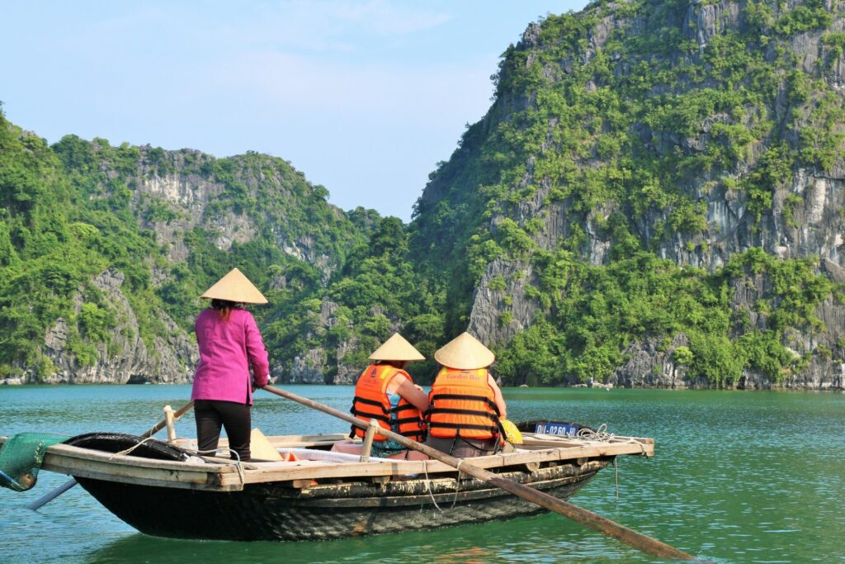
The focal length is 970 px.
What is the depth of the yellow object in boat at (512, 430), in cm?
1208.6
